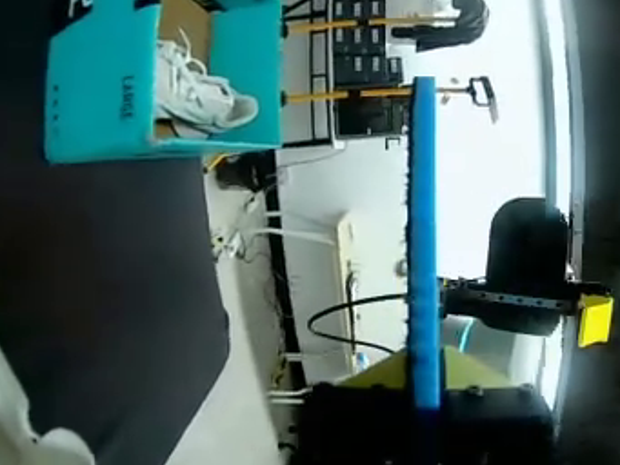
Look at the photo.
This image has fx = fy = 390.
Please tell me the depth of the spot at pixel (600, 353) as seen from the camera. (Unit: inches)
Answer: Looks like 110.2 inches.
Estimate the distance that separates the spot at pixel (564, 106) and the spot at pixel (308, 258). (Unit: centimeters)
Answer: roughly 255.4 centimeters
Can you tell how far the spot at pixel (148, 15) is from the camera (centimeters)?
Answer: Close to 27.0 centimeters.
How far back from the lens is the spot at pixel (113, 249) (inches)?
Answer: It's 17.4 inches away.
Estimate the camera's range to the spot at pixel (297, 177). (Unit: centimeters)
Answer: I'd say 323.7 centimeters.
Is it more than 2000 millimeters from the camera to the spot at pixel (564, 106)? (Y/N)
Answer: Y
